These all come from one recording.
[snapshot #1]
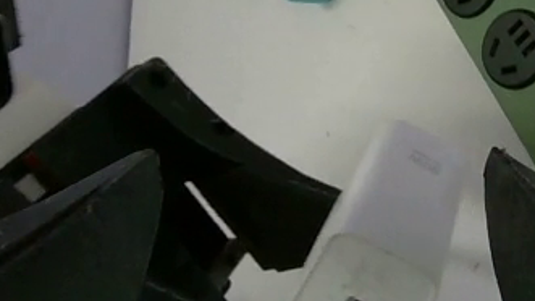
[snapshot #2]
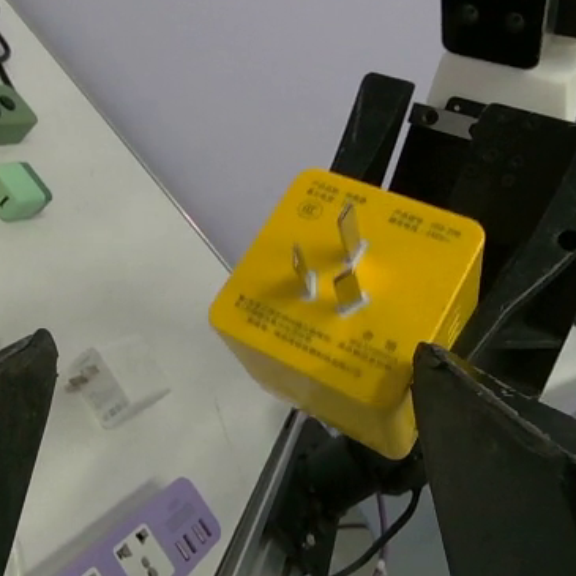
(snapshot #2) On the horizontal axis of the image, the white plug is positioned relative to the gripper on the left.
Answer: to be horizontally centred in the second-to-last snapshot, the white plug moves left.
